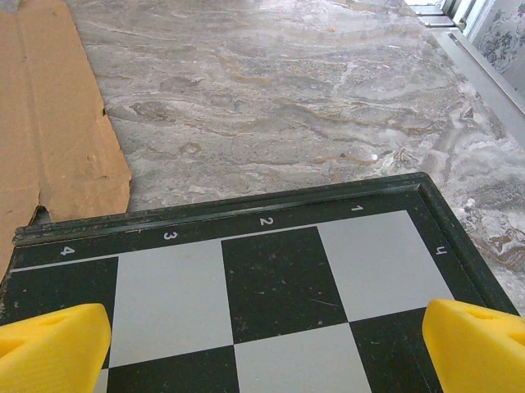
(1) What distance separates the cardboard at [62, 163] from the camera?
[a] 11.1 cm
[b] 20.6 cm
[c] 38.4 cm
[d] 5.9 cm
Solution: b
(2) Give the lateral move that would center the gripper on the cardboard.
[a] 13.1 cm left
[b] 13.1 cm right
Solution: a
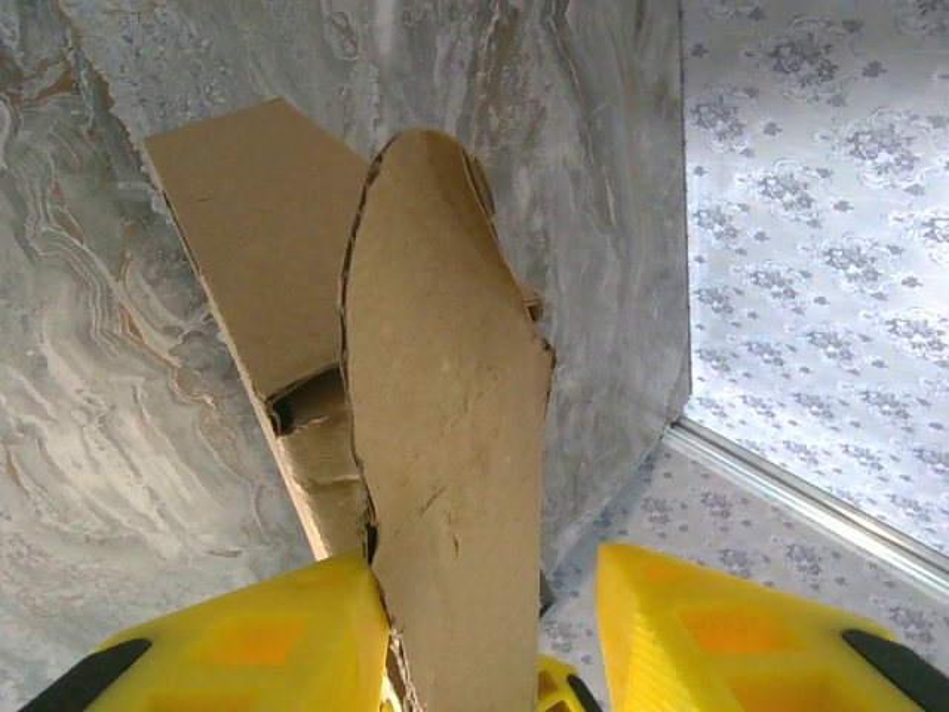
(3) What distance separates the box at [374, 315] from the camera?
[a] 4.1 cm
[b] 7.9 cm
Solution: b
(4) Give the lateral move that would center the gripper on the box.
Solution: 1.6 cm left.
